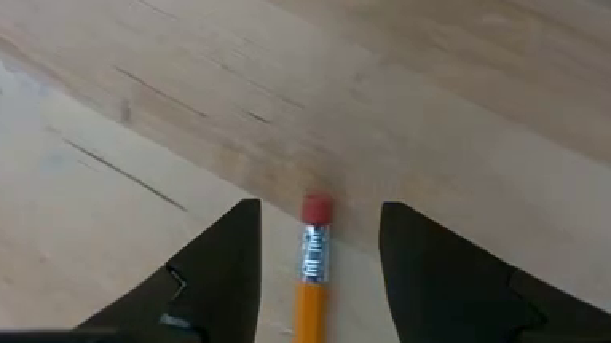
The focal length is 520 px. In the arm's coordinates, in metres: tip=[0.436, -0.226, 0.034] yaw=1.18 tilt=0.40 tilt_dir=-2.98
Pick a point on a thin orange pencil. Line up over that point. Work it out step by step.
Thin orange pencil: at (318, 206)
Going straight down, the gripper lands at: (333, 207)
Error right in the image ≈ -0.004 m
Error up in the image ≈ 0.001 m
Image right, in the arm's axes = (cos(yaw), sin(yaw)) = (cos(1.18), sin(1.18)) = (0.381, 0.925)
Image up, in the arm's axes = (-sin(yaw), cos(yaw)) = (-0.925, 0.381)
Move = error right · image right + error up · image up = -0.004 · (0.381, 0.925) + 0.001 · (-0.925, 0.381) = (-0.002, -0.003) m
New position = tip + move = (0.436, -0.226) + (-0.002, -0.003) = (0.434, -0.229) m
Length of the move = √((-0.002)² + (-0.003)²) = 0.004 m
Lined up before the move (within 0.02 m)? 0.004 < 0.02, so yes
